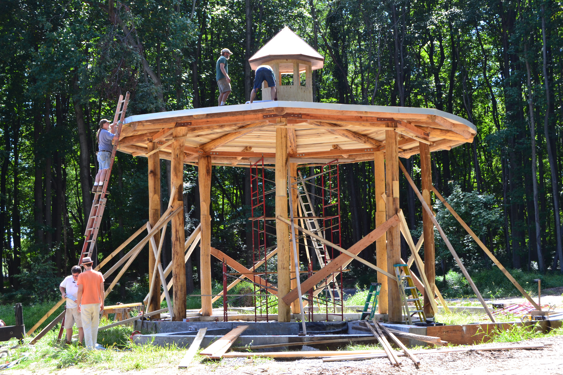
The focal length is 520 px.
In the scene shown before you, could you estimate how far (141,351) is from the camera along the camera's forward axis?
9.54 m

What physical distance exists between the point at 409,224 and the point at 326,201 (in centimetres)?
628

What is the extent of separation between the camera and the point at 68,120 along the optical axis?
34382mm

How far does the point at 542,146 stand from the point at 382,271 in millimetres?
27465

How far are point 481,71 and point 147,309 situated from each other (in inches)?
1426

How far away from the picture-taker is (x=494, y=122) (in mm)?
40438

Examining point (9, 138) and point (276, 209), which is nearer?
point (276, 209)

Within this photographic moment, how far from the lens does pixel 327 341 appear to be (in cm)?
966

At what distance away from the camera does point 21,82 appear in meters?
30.5

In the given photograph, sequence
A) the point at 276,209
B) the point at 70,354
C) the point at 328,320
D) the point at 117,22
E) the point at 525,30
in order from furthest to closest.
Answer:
the point at 525,30, the point at 117,22, the point at 328,320, the point at 276,209, the point at 70,354

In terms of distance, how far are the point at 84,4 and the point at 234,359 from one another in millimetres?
22292

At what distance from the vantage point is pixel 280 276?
1124cm

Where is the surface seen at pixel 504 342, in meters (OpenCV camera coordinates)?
(4.28, 2.98, 9.95)

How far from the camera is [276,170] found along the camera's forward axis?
38.0 feet

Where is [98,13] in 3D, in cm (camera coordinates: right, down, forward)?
(-919, -874, 2601)

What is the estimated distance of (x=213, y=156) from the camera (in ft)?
51.1

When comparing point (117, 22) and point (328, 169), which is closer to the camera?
point (117, 22)

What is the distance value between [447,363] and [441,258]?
2269 cm

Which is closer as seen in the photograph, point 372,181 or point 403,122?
point 403,122

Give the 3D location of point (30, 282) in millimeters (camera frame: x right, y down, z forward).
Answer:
(-13294, 5033, 27558)

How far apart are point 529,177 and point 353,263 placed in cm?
1369

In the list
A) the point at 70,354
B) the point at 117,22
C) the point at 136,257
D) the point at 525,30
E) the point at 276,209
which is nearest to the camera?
the point at 70,354

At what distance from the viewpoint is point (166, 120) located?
11.3 meters
